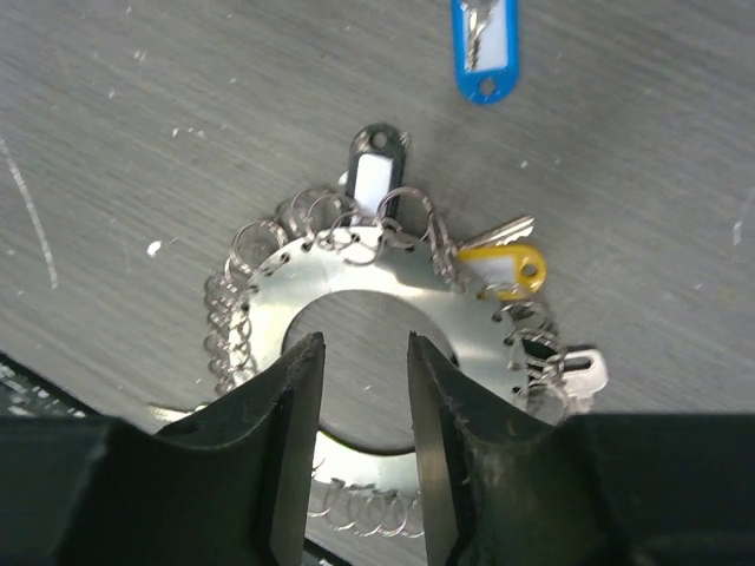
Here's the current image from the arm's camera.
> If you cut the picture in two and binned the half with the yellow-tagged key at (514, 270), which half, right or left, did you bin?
right
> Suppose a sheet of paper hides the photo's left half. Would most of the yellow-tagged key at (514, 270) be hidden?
no
